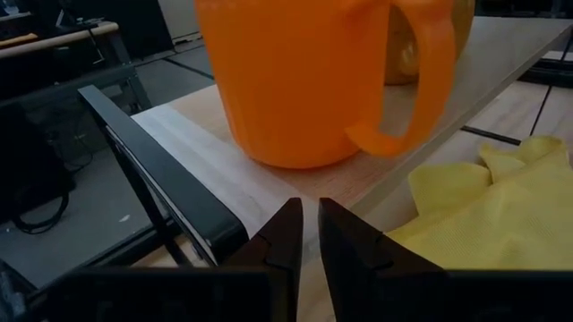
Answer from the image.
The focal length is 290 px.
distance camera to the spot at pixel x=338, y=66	10.6 cm
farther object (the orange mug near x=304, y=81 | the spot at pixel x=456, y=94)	the spot at pixel x=456, y=94
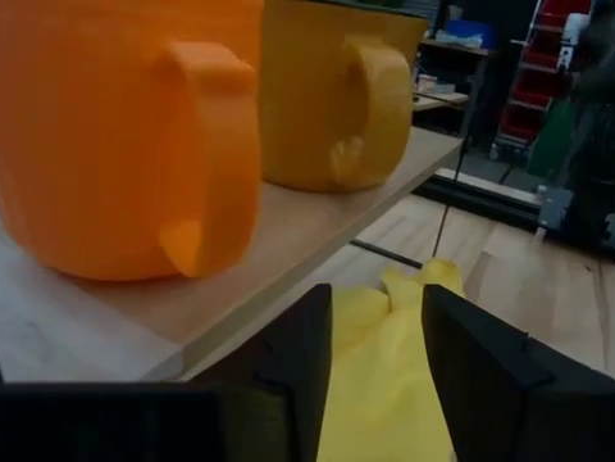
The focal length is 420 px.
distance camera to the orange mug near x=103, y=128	11.5 cm
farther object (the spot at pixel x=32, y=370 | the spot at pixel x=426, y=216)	the spot at pixel x=426, y=216
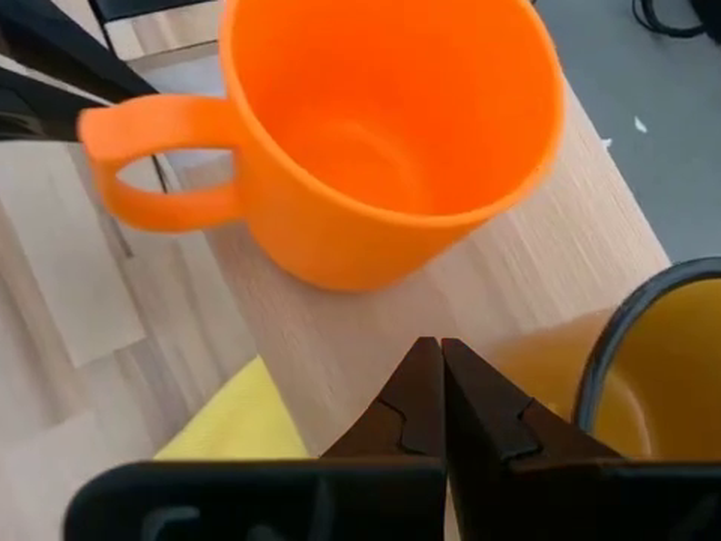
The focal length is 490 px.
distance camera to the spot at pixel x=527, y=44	12.9 cm
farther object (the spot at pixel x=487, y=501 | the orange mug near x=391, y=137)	the orange mug near x=391, y=137
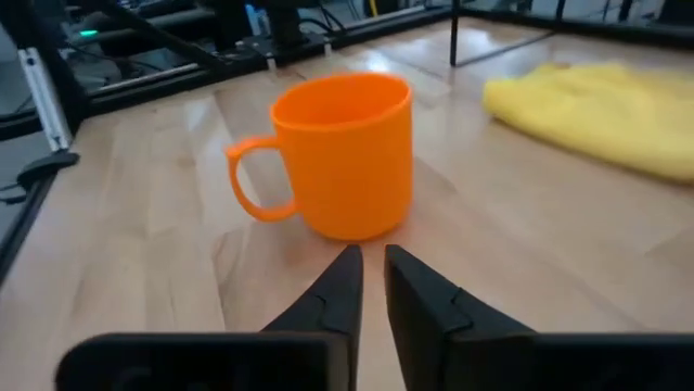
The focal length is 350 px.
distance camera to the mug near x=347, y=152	18.9 cm
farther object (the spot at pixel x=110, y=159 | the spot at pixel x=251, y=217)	the spot at pixel x=110, y=159
